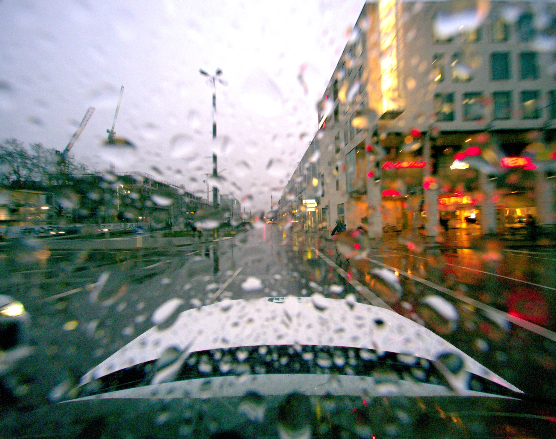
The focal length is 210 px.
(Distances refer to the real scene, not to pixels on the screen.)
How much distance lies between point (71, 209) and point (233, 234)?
82.3m

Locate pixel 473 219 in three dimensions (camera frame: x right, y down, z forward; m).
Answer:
(23.68, 0.20, 25.67)

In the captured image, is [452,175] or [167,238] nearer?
[167,238]

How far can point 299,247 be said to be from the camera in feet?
114

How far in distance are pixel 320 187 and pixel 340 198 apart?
433cm

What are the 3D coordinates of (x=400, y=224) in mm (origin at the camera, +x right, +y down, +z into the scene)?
(14436, 790, 25290)

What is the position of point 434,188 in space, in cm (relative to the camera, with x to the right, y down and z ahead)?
(1357, -266, 1849)

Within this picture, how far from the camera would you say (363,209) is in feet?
79.9

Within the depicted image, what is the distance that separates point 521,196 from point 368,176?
19.7 meters

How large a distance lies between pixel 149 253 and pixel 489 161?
27.9 m

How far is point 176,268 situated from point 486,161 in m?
26.7

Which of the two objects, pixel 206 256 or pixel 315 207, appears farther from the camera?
pixel 315 207

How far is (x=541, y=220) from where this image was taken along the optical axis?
18725 mm

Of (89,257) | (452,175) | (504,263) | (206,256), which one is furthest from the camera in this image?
(452,175)

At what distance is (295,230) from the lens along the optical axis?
99.5 ft

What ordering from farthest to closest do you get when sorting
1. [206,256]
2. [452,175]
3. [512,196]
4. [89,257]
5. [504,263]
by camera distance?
[512,196]
[452,175]
[206,256]
[89,257]
[504,263]

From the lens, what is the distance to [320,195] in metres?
35.6

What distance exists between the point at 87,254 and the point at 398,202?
28400mm

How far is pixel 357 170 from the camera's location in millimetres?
21874

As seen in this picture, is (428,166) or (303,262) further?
(303,262)

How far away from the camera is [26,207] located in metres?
19.4

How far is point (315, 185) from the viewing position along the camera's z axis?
1174 inches

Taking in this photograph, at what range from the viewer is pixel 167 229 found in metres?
13.1
